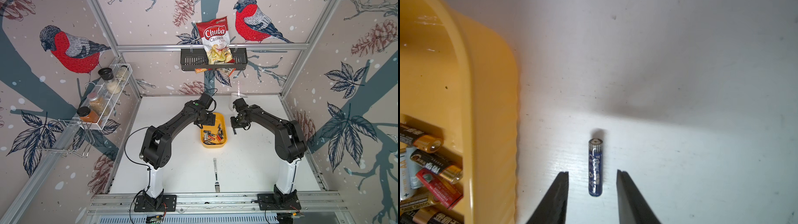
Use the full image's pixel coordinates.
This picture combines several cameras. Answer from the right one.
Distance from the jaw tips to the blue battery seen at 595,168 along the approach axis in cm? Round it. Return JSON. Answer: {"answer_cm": 3}
